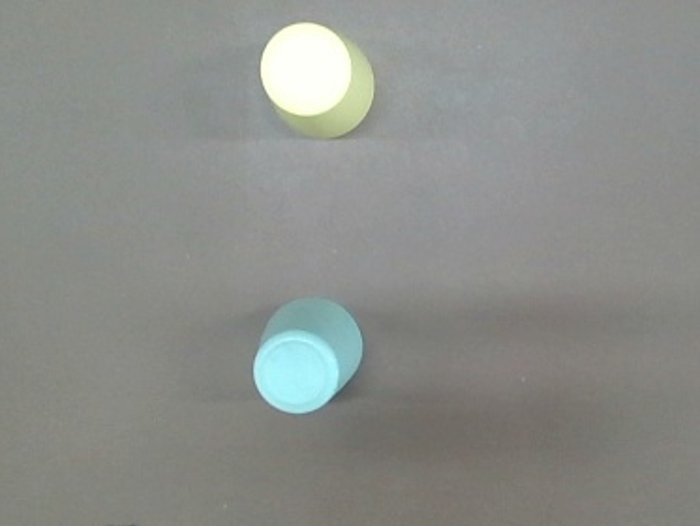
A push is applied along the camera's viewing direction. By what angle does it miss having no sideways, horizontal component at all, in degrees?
approximately 8 degrees
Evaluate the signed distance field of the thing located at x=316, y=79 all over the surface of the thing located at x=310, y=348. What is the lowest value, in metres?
approximately 0.117 m
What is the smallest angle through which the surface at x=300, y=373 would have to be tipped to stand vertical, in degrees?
approximately 88 degrees
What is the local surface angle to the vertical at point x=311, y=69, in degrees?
approximately 86 degrees
